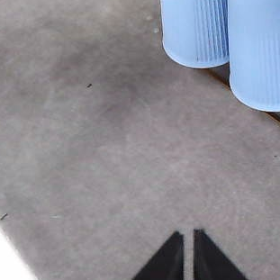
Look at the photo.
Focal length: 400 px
[request] Can you see whether point x=140, y=120 or the cups seen at x=275, y=21 is farther from the camera? Reply in plain English.
[reply] Looks like point x=140, y=120.
[request] Which of point x=194, y=88 and point x=172, y=225 is at the greater distance from the camera? Reply in plain English.
[reply] The farther one is point x=194, y=88.
[request] Is point x=215, y=21 nearer to the camera than point x=206, y=273, or the other way round? Reply in plain English.
[reply] That's point x=206, y=273.
[request] Camera distance of point x=105, y=191? Reply in plain English.
[reply] About 14.7 inches.
